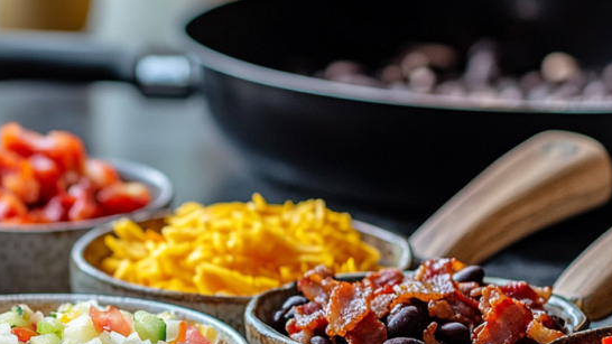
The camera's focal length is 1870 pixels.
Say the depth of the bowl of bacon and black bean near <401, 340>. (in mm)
595 millimetres
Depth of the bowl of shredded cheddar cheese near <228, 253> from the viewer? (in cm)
67.6 centimetres
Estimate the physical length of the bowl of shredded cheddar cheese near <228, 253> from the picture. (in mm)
122 millimetres
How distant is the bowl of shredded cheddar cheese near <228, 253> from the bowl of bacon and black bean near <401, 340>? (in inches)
3.9 inches
